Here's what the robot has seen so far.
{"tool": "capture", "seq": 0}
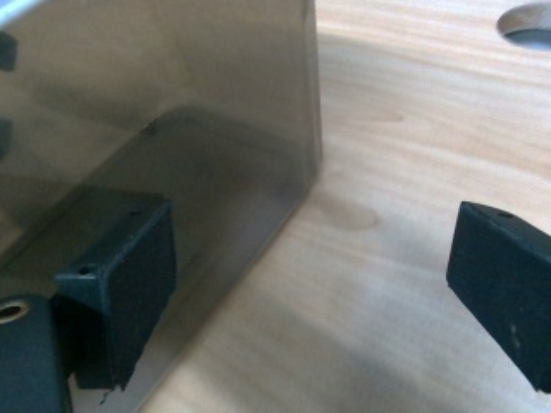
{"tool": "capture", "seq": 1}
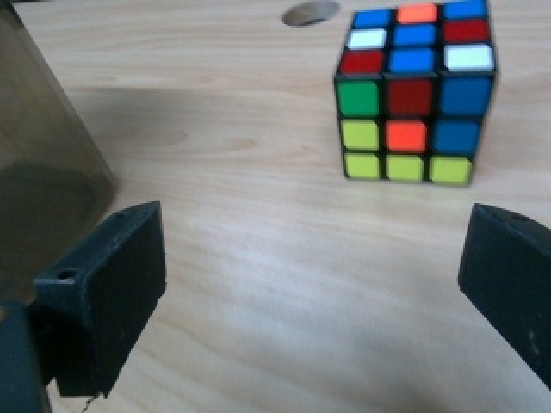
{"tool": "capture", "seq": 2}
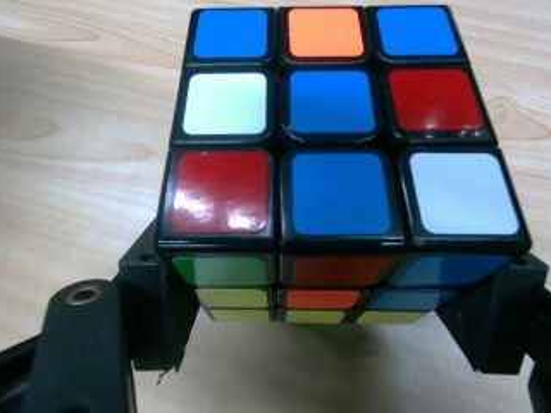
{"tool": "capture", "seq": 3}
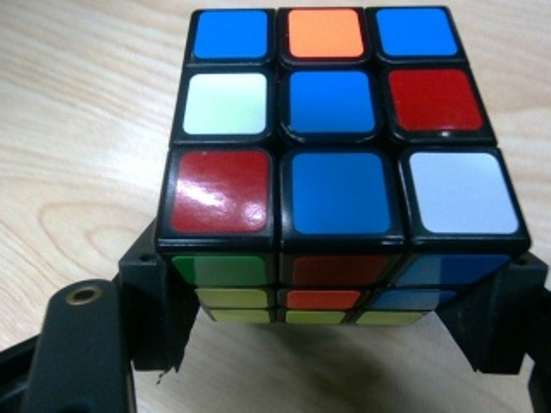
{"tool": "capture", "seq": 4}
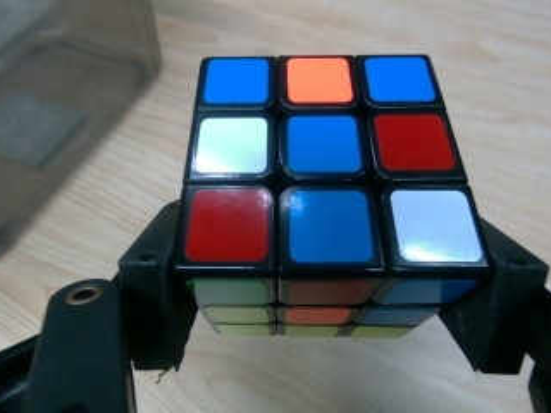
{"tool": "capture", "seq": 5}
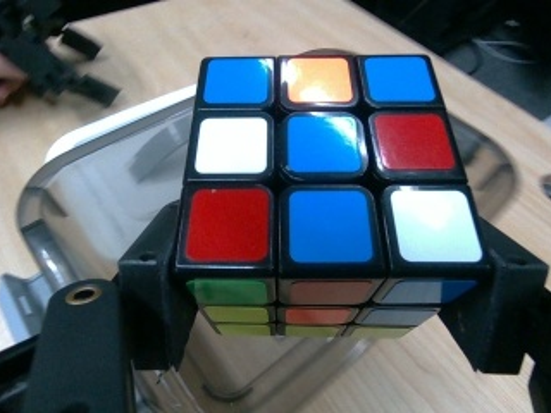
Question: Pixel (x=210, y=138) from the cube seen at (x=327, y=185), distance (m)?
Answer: 0.028 meters

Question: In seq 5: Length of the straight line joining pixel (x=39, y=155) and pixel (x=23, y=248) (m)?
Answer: 0.103 meters

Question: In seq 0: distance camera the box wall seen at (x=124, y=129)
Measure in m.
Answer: 0.081 meters

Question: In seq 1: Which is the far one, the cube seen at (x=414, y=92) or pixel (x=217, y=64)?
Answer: pixel (x=217, y=64)

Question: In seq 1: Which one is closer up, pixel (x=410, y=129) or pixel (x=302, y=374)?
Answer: pixel (x=302, y=374)

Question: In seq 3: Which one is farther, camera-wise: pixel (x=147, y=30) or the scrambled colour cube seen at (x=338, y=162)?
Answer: pixel (x=147, y=30)

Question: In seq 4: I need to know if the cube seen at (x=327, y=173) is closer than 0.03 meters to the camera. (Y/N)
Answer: N

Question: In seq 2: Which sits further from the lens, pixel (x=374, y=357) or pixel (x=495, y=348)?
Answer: pixel (x=374, y=357)

